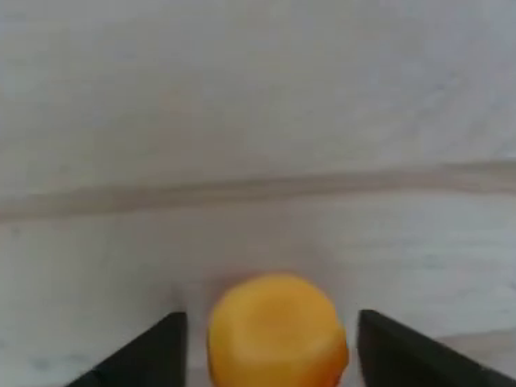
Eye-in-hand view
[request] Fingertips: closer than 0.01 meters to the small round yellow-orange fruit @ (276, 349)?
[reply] No
